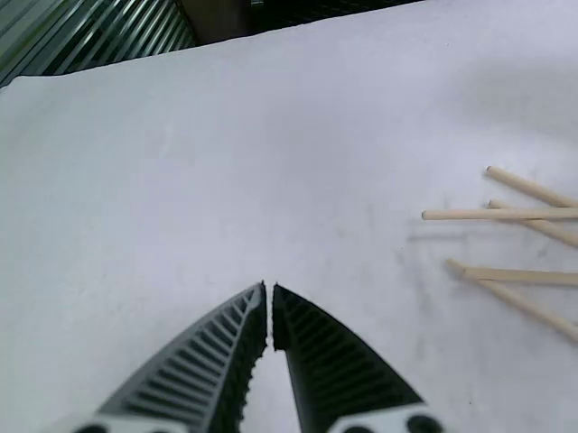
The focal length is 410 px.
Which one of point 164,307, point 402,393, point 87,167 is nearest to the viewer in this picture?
point 402,393

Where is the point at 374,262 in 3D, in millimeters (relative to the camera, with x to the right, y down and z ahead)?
(52, 27, 223)

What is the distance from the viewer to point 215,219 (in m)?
0.273

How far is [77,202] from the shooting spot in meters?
0.323

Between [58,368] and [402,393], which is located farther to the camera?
[58,368]

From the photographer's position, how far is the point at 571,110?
0.244m

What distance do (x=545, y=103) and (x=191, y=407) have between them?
0.272 metres

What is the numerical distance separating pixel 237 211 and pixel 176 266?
52 millimetres

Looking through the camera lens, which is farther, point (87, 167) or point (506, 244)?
point (87, 167)

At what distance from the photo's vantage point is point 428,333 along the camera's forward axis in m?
0.195

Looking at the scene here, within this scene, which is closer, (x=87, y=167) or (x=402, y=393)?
(x=402, y=393)

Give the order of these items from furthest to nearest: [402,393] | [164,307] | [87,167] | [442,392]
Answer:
[87,167], [164,307], [442,392], [402,393]

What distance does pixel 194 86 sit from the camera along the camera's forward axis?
38.7cm

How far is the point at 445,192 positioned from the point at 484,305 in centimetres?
7.0

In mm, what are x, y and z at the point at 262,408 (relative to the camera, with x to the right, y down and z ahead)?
(-8, 93, 195)

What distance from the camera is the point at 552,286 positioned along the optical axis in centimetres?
19.1

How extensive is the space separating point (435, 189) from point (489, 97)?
0.084 m

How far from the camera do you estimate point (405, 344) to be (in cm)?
19.5

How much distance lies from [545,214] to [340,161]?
0.120 meters

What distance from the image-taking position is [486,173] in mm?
237

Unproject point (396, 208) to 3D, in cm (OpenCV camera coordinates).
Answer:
(6.9, -0.2, 24.0)

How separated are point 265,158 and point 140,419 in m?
0.234

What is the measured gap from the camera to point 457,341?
0.189m
